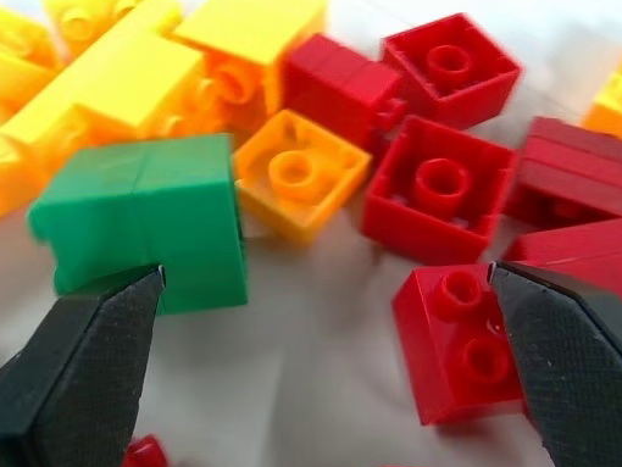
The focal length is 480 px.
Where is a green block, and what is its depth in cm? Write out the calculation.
Pixel: (132, 204)
Endpoints: (42, 241), (238, 217)
Span in the image = √((238 - 42)² + (241 - 217)²) = 197 px
Physical span ≈ 4.1 cm
Distance = focal length · physical span / span in the image = 480 · 4.1 / 197 = 10.0 cm
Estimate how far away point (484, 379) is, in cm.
10.0
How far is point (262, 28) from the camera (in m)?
0.136
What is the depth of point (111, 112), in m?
0.118
